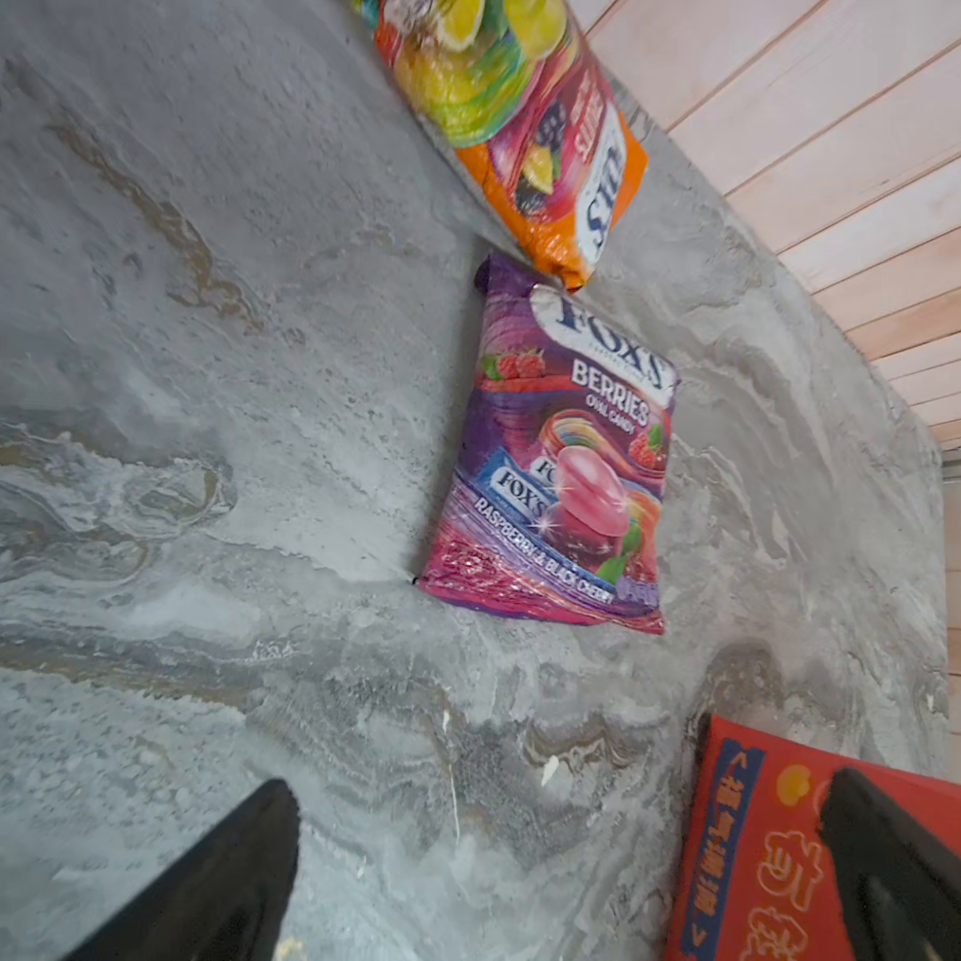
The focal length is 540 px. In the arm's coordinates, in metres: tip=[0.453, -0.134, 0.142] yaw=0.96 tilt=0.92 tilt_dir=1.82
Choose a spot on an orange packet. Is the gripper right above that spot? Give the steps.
Orange packet: pixel (525, 125)
Spot straight below the gripper: (318, 707)
Gap right in the picture ≈ 0.048 m
Gap up in the picture ≈ 0.211 m
Picture right, in the arm's axes = (cos(yaw), sin(yaw)) = (cos(0.96), sin(0.96)) = (0.574, 0.819)
Picture up, in the arm's axes = (-sin(yaw), cos(yaw)) = (-0.819, 0.574)
Move = gap right × picture right + gap up × picture up = 0.048 × (0.574, 0.819) + 0.211 × (-0.819, 0.574) = (-0.145, 0.160) m
Goal = tip + move = (0.453, -0.134) + (-0.145, 0.160) = (0.308, 0.026) m
Distance to move = √((-0.145)² + 0.160²) = 0.216 m
Lined up (within 0.02 m)? 0.216 ≥ 0.02, so no
